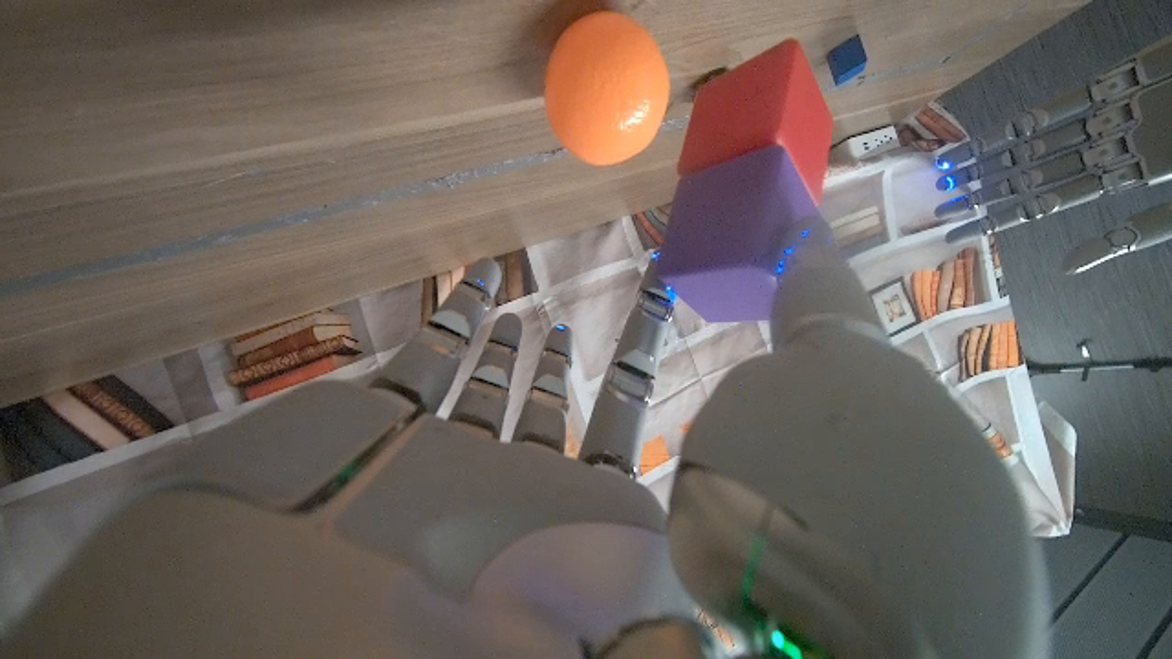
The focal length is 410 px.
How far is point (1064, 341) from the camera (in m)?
1.53
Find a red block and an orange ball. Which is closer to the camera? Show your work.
Red block: pixel (759, 107), depth ≈ 13.2 cm
Orange ball: pixel (608, 86), depth ≈ 21.8 cm
Comparison: 13.2 < 21.8
Answer: red block
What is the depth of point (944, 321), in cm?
82.3
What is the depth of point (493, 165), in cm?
35.4
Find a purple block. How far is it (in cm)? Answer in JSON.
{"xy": [735, 233], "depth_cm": 12.2}
